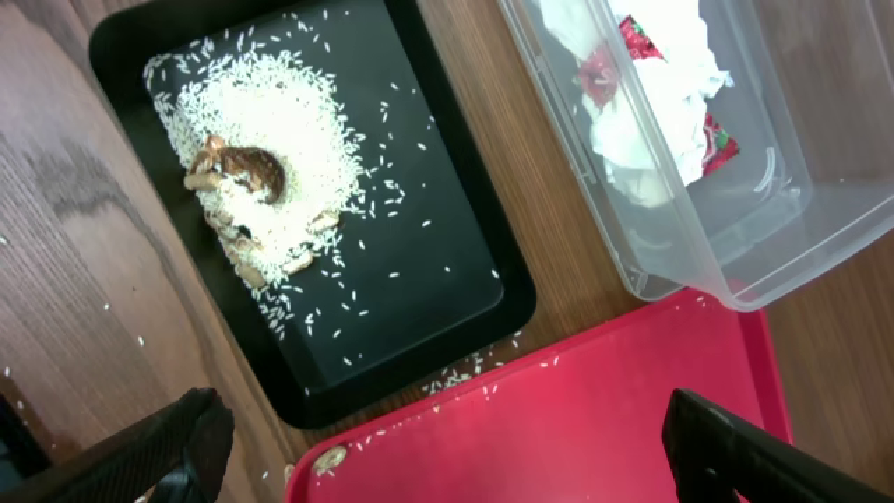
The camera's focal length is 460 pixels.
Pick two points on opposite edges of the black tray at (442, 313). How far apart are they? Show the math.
True span: about 19.3 cm
Opposite edges: (183, 239), (455, 101)
Apparent span = sqrt((455 - 183)^2 + (239 - 101)^2) = 305 px
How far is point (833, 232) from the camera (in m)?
0.290
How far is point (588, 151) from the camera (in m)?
0.343
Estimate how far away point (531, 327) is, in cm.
35.7
